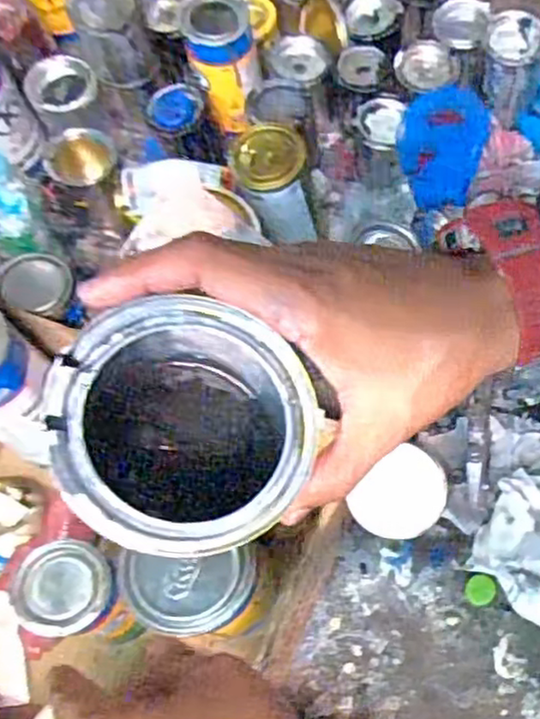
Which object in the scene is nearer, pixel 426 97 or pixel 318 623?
pixel 318 623

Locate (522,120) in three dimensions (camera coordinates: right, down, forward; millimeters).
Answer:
(307, -280, 831)

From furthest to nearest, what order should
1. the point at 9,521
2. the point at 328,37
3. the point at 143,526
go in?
the point at 328,37
the point at 9,521
the point at 143,526

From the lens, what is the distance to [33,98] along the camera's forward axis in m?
0.869

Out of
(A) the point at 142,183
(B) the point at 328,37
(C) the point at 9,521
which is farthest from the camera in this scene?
(B) the point at 328,37

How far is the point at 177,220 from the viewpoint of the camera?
0.676 metres

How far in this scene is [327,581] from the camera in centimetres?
65.2

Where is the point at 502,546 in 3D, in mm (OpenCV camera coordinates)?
(223, 178, 608)

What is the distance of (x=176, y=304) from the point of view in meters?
0.307

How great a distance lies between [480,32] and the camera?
822 mm

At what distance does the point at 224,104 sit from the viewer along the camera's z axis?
0.849 metres

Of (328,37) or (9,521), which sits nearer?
(9,521)

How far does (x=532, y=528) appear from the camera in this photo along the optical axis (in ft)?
1.965

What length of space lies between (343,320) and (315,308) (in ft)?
0.040

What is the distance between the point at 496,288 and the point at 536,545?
15.45 inches

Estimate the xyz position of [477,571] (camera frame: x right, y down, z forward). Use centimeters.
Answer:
(20.2, 20.7, 62.2)

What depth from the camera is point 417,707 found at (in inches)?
23.13

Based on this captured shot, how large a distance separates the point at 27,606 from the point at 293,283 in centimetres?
40.1

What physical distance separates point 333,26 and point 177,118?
225 millimetres

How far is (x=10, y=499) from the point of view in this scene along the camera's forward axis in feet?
2.250

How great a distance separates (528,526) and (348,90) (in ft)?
1.702

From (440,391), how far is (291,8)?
73.7cm

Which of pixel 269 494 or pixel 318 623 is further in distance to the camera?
pixel 318 623
